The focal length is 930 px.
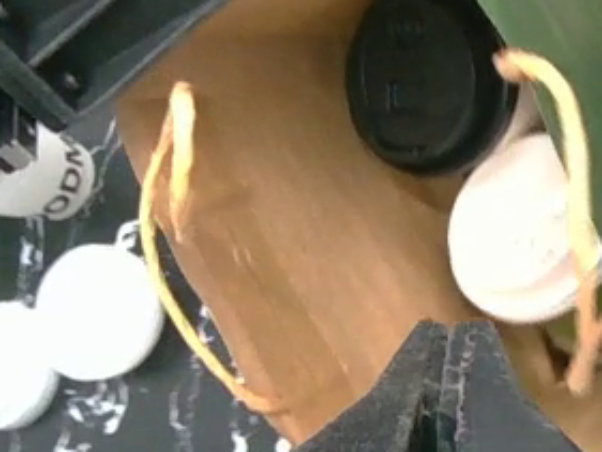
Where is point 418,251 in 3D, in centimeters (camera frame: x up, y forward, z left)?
(-1.2, 42.9, -5.5)

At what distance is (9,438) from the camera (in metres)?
0.731

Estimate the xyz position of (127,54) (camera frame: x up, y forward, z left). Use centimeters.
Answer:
(5.3, 30.5, 5.2)

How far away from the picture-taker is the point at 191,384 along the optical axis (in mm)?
659

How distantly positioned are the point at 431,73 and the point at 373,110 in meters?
0.035

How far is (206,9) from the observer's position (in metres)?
0.302

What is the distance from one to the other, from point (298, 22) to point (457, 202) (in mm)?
111

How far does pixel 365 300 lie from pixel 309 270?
1.34 inches

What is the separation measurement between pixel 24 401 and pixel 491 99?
455 millimetres

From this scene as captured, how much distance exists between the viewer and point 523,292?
0.402 meters

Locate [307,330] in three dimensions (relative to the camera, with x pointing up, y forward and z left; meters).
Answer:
(-0.039, 0.356, -0.004)

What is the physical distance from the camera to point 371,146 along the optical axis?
1.371 feet

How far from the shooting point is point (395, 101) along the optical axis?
405mm

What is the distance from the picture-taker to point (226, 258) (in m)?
0.335

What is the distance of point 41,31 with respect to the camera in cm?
29.2

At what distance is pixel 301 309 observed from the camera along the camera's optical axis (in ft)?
1.172

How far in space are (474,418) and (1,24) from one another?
0.732 feet
